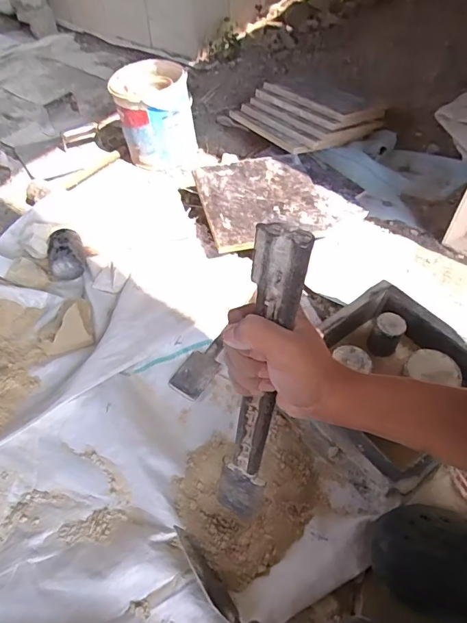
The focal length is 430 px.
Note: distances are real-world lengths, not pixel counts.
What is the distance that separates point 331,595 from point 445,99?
4.175ft

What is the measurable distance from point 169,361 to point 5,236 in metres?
0.459

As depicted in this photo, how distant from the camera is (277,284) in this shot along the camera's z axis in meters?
0.288

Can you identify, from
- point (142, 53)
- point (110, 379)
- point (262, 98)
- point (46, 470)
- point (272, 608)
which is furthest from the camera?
point (142, 53)

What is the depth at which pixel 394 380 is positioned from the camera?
328 millimetres

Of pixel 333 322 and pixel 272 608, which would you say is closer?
pixel 272 608

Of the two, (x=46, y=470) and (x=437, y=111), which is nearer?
(x=46, y=470)

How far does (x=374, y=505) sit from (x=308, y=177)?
65.4 cm

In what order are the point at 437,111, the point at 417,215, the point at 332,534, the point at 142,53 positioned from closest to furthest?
the point at 332,534, the point at 417,215, the point at 437,111, the point at 142,53

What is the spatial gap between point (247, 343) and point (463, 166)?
964 mm

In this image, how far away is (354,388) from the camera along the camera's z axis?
0.316 metres

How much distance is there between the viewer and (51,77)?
1.311 m

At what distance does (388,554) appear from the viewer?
1.645 feet

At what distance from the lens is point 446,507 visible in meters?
0.568

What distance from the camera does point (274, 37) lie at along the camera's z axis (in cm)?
138.5

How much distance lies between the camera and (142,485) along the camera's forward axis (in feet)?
2.034

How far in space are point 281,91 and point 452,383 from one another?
2.594 feet

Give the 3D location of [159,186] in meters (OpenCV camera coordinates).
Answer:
(-0.174, -0.293, 1.017)

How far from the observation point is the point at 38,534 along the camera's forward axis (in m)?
0.591

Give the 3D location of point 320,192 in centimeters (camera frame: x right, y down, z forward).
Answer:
(18.5, -25.3, 92.6)

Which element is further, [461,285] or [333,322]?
[461,285]

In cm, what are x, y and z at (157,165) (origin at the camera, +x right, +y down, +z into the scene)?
(-18.1, -35.0, 104.0)

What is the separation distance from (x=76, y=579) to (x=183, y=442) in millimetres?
218
